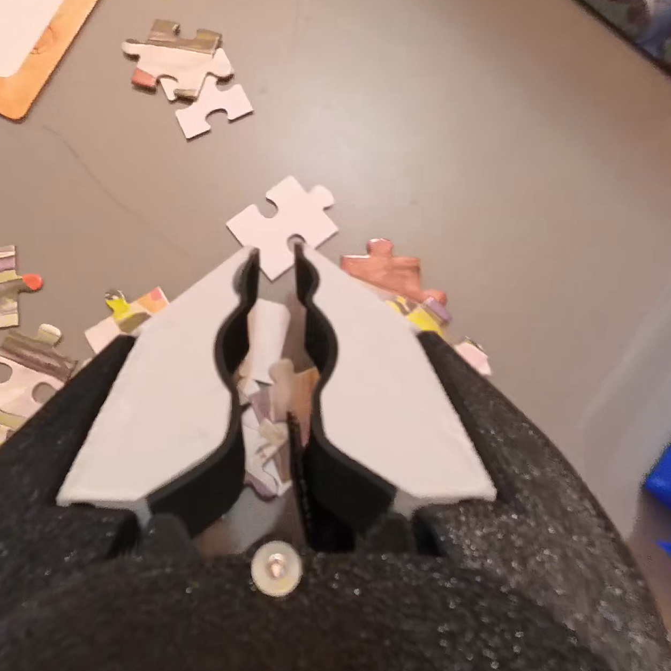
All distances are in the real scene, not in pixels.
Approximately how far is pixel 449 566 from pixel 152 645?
3.5cm

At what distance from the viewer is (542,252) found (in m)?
0.182

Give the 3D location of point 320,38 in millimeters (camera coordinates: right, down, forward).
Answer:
(-8, -134, 180)

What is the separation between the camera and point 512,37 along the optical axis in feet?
0.619

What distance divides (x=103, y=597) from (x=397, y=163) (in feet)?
0.569

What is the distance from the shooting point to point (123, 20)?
17.2 centimetres

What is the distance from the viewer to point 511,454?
0.248ft

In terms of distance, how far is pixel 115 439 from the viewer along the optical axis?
6.9 cm

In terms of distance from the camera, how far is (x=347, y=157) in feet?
0.581

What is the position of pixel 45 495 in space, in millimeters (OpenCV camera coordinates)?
(-43, 23, 61)

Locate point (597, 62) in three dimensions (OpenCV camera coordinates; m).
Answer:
(0.111, -0.120, 0.191)

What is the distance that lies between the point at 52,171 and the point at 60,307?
0.197 feet

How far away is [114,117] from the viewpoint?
0.553 feet

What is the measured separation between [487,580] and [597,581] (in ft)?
0.052

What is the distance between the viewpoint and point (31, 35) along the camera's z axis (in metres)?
0.167

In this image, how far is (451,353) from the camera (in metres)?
0.093

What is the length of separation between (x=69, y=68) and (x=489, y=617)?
23.3 cm
